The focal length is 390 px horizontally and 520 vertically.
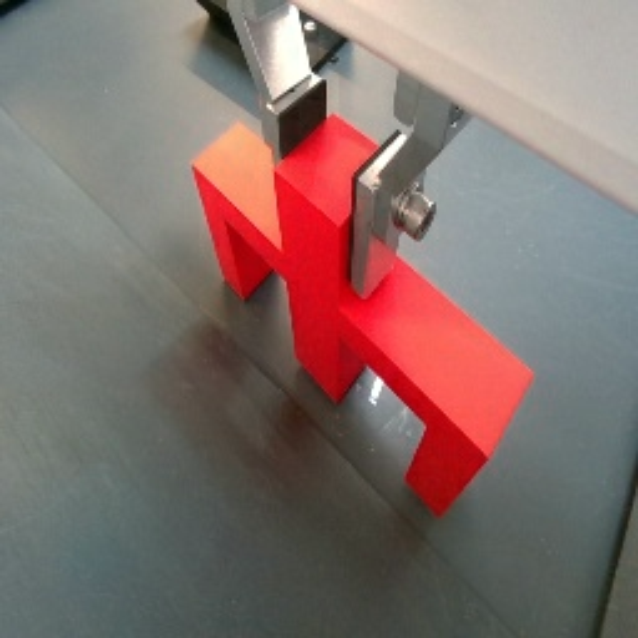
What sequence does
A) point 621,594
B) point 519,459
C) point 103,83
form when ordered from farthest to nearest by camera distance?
point 103,83 → point 519,459 → point 621,594

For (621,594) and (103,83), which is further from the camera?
(103,83)

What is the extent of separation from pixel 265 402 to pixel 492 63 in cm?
16.3

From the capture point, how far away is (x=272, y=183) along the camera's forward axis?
182 millimetres

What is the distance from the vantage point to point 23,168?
0.268 m

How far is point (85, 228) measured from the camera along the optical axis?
9.73 inches

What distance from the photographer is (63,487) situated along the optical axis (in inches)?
7.49

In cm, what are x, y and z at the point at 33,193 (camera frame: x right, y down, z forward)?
(-18.8, -6.4, 25.9)

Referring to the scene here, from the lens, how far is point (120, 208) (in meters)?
0.266

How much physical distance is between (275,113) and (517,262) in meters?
0.185

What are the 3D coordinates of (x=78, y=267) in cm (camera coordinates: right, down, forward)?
(-14.3, -2.3, 23.6)

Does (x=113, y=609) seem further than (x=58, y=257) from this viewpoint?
No

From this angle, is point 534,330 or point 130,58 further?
point 130,58

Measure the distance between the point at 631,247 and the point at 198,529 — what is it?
28.8 cm

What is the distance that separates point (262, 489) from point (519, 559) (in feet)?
0.402

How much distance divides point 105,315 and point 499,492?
0.224 meters

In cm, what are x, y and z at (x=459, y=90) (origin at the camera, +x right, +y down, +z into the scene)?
(2.7, -3.1, 7.0)

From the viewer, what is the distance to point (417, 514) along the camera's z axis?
0.188m

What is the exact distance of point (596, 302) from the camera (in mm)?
232

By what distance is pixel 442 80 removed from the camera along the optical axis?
2.82 inches

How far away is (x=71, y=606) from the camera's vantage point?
0.561 feet

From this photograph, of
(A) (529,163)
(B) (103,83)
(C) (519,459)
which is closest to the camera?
(C) (519,459)

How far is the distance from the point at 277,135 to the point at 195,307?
0.374 feet
